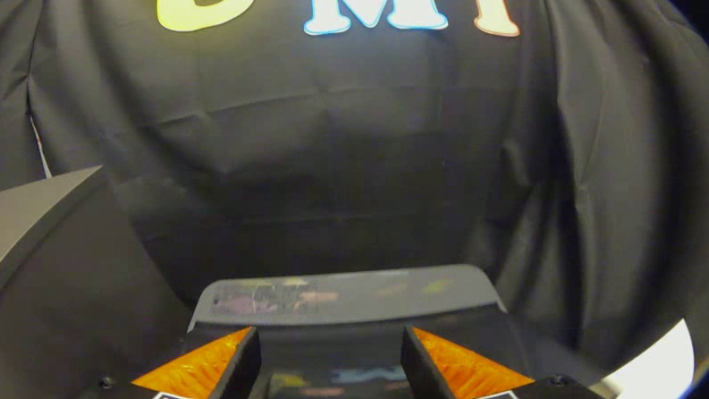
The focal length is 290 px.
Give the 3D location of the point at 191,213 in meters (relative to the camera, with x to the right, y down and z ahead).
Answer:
(-0.482, 0.040, 0.775)

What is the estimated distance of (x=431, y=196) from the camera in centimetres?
86.0

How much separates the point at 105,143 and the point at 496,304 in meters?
0.992

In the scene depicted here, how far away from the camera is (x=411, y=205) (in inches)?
33.87

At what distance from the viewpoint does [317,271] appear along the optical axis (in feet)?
3.075

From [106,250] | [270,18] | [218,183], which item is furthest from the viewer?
[218,183]

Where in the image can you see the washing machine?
[345, 299]

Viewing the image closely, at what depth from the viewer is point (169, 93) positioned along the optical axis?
0.613 meters

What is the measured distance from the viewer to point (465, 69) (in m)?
0.684

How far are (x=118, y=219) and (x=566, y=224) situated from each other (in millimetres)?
991

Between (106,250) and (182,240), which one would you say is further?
(182,240)

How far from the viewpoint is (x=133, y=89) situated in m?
0.572

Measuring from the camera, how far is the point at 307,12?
1.917 ft

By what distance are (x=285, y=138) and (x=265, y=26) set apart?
0.353 metres

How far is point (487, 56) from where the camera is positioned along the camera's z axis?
675mm

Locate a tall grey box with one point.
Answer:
(42,280)

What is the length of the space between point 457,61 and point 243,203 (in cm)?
74.4

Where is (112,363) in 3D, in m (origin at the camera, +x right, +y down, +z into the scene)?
(-0.219, 0.167, 0.152)

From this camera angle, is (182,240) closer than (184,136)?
No

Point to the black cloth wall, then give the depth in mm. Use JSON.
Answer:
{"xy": [328, 154], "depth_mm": 750}
